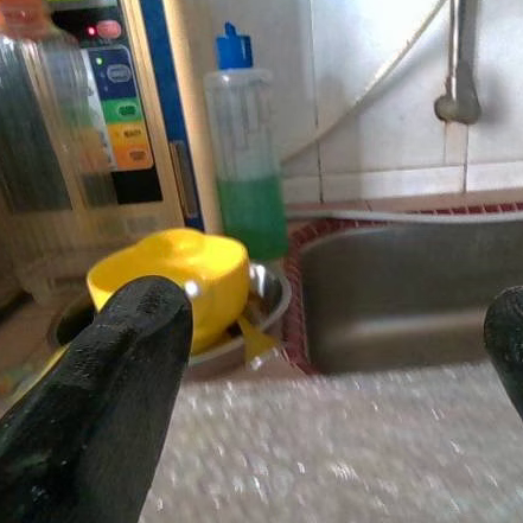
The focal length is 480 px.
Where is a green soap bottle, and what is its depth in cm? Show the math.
Location: (237, 91)
Endpoints: (214, 145), (270, 139)
Span in the image = √((270 - 214)² + (145 - 139)²) = 56 px
Real span ≈ 5.1 cm
Distance from the camera = focal length · real span / span in the image = 480 · 5.1 / 56 = 43.7 cm
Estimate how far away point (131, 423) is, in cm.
7.2
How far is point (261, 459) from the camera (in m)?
0.22
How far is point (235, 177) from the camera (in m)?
0.43
